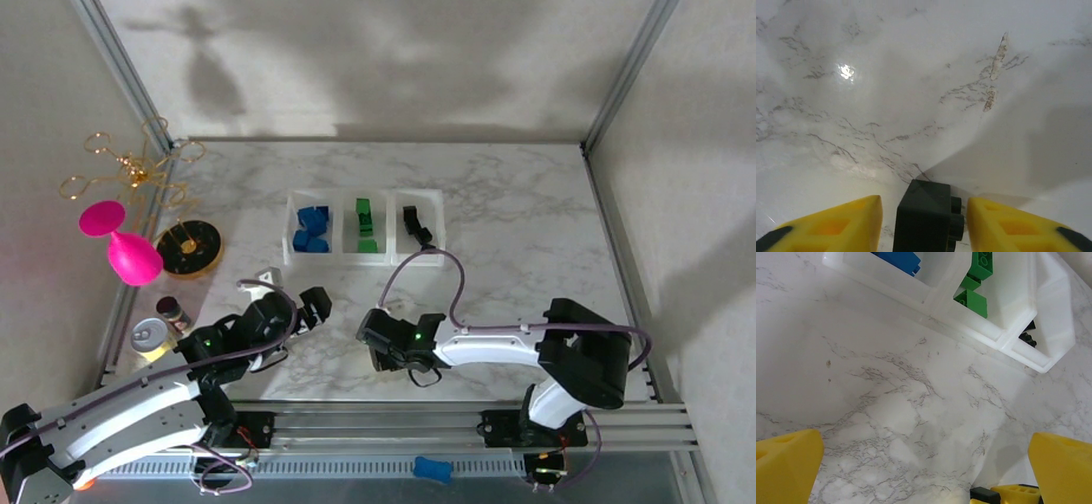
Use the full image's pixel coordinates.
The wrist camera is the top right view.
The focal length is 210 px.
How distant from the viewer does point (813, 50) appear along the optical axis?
0.10 metres

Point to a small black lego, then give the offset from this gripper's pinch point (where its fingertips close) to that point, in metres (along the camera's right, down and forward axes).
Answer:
(927,220), offset (0.000, -0.003, -0.021)

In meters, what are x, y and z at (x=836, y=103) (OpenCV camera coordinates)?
(-0.045, -0.013, 0.105)

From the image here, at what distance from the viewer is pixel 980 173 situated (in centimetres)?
9.9

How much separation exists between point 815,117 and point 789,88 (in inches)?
0.83

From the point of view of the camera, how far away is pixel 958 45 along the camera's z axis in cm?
9.5

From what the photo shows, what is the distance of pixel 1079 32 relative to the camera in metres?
0.09

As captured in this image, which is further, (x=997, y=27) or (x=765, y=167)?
(x=765, y=167)

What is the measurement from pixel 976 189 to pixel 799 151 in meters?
0.09

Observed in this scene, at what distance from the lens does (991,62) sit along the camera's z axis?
0.309ft

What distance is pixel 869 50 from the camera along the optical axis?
101mm

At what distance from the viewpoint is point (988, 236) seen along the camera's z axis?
64 mm

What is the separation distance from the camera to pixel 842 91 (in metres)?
0.10

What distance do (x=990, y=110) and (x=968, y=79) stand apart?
0.059 ft

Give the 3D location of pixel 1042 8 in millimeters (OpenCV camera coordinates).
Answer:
(52, -52, 90)

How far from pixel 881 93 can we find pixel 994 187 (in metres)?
0.07
